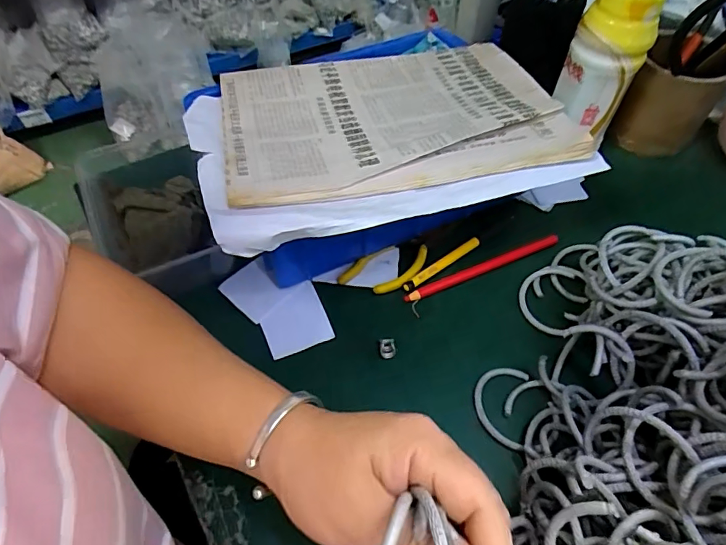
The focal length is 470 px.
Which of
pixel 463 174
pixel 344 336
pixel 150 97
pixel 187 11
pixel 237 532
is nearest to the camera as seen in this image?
pixel 237 532

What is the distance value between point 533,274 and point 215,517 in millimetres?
312

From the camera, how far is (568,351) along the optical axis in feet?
1.193

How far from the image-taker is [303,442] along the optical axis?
0.210m

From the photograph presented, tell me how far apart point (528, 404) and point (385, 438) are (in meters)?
0.191

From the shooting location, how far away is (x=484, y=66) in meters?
0.447

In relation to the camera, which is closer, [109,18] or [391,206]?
[391,206]

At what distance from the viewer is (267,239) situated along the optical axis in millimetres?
303

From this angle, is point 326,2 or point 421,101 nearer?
point 421,101

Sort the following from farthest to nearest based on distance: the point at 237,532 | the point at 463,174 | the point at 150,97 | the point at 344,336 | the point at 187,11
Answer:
the point at 187,11
the point at 150,97
the point at 344,336
the point at 463,174
the point at 237,532

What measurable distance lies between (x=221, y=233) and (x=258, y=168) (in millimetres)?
70

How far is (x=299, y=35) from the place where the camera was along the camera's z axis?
207.8cm

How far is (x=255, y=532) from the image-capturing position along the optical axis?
302 millimetres

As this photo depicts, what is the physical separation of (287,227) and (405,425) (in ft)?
0.502

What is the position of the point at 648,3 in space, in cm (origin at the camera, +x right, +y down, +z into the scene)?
(23.2, -21.9, 38.4)

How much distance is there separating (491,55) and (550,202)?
0.154 metres

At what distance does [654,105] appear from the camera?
1.570ft

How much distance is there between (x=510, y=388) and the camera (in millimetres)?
360

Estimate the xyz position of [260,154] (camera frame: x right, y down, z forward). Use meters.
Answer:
(-0.078, -0.089, 0.358)

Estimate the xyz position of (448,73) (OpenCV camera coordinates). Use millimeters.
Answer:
(80, -187, 443)

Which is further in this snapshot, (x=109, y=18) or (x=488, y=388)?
(x=109, y=18)

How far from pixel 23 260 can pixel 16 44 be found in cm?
206.6

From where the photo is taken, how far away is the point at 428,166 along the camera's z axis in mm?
347
